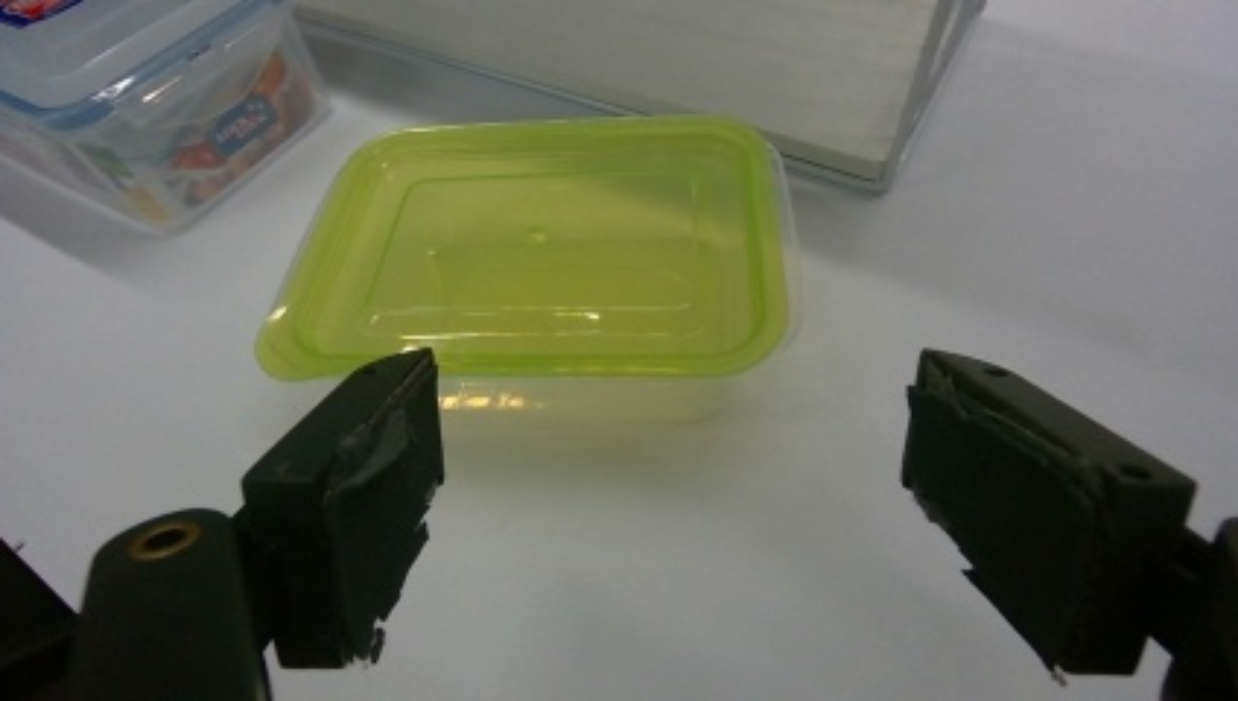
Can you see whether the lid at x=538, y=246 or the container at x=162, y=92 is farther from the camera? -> the container
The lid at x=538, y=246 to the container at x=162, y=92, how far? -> approx. 0.163 m
